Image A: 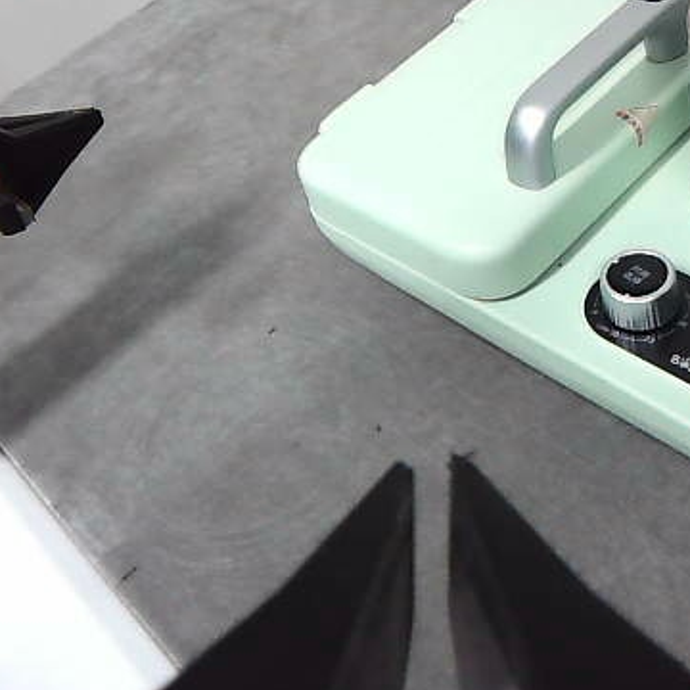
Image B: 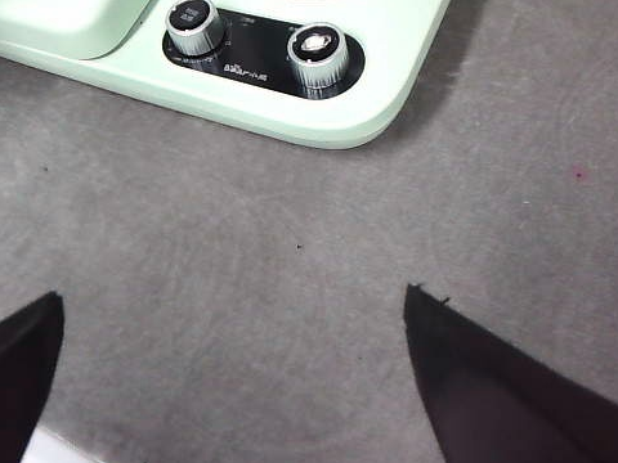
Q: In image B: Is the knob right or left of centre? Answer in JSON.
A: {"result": "left"}
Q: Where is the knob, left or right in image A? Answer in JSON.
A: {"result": "right"}
